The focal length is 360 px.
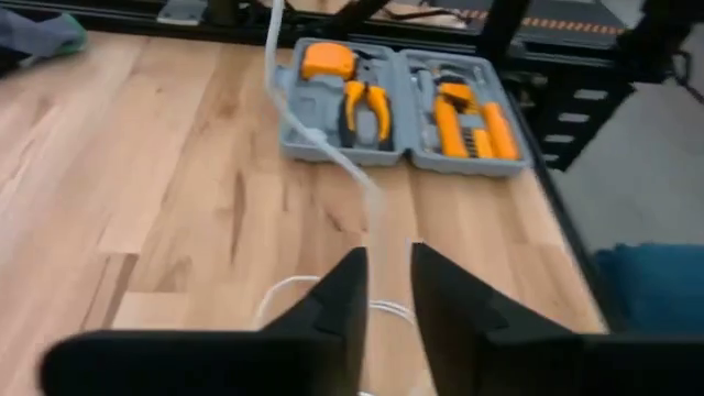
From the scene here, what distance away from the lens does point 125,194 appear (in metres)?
0.30

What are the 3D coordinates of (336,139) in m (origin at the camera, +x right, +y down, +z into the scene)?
(-0.019, -0.062, 0.356)

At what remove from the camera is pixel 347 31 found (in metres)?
0.47

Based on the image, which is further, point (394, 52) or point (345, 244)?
point (394, 52)

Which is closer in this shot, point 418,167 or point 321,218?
point 321,218

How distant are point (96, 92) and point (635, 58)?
2.338ft

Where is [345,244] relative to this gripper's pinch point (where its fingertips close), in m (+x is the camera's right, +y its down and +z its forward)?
(-0.018, 0.017, 0.189)

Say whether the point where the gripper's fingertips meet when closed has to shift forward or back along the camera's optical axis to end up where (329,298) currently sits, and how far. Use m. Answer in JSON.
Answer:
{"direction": "back", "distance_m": 0.039}

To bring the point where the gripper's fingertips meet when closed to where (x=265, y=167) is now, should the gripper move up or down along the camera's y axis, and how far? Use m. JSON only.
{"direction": "up", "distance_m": 0.051}

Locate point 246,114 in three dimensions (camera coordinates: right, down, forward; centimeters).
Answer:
(-11.7, -9.3, 38.5)

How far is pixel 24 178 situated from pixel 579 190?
1.65 metres

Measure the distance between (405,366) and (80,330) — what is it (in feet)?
0.71

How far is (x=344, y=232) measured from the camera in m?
0.31

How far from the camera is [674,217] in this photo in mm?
1405

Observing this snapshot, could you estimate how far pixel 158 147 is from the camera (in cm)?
34.1

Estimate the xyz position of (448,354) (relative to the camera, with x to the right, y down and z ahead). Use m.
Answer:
(0.019, 0.032, 0.073)

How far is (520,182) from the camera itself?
37.1 cm

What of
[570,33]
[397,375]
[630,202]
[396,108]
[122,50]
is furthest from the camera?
[570,33]

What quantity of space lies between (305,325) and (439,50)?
50.4 cm

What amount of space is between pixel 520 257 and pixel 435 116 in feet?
0.58

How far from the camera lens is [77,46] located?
408 mm

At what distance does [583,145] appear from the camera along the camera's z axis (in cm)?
60.7

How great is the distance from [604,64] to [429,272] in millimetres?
600

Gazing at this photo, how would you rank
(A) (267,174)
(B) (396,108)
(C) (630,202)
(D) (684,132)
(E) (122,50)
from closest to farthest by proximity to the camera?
(A) (267,174), (B) (396,108), (E) (122,50), (C) (630,202), (D) (684,132)

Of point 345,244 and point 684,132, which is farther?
point 684,132

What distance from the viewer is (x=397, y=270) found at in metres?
0.29

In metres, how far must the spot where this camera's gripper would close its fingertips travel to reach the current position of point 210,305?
0.19
